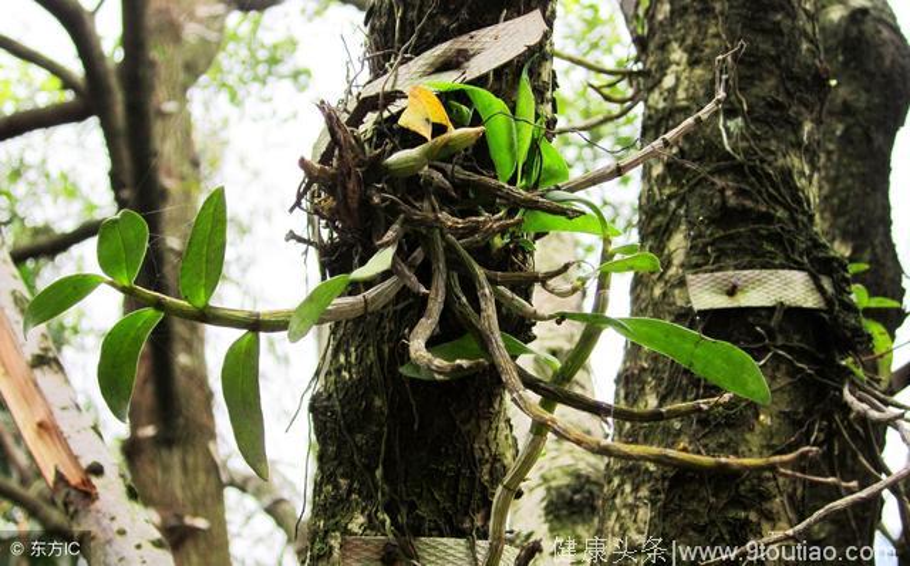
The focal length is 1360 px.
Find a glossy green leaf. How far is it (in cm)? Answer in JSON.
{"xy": [691, 353], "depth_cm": 79.7}
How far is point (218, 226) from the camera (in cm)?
78.7
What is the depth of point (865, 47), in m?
1.72
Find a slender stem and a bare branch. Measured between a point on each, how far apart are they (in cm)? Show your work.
Slender stem: at (262, 317), depth ~ 78.1 cm
Bare branch: at (613, 408), depth ~ 75.9 cm
Difference across the image ~ 20.5 cm
Depth difference = 78.1 - 75.9 = 2.2 cm
Total distance = sqrt(difference across the image**2 + depth difference**2) = sqrt(20.5**2 + 2.2**2) = 20.6 cm
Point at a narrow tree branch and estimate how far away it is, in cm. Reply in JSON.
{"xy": [54, 242], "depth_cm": 166.7}
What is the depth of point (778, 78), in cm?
128.3
